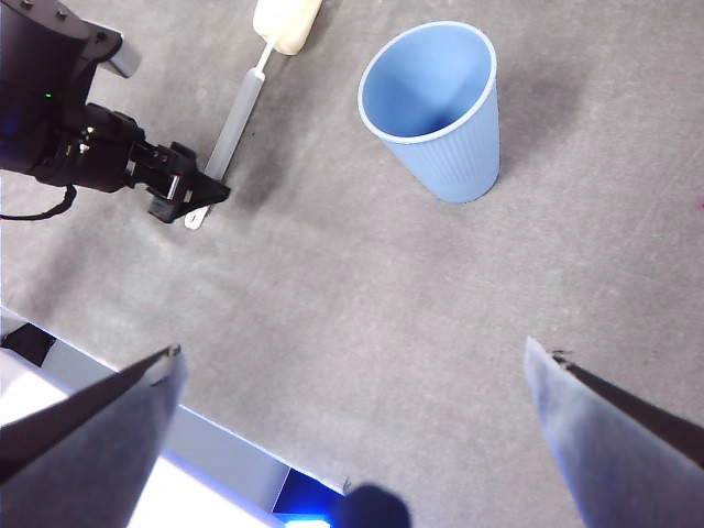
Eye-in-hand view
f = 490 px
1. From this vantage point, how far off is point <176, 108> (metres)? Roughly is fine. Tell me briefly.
0.54m from the camera.
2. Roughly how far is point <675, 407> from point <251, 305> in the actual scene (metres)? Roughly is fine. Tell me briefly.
Looks like 0.31m.
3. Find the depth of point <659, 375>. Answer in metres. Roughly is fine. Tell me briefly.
About 0.29m from the camera.
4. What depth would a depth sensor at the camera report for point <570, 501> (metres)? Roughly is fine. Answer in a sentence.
I'd say 0.29m.
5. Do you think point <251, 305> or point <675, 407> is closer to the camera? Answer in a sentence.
Point <675, 407> is in front.
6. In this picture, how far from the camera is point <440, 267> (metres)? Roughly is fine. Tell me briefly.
About 0.37m.
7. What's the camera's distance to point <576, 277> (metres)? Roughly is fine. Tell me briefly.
Somewhere near 0.33m.
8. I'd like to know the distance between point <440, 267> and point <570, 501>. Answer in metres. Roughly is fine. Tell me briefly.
0.17m
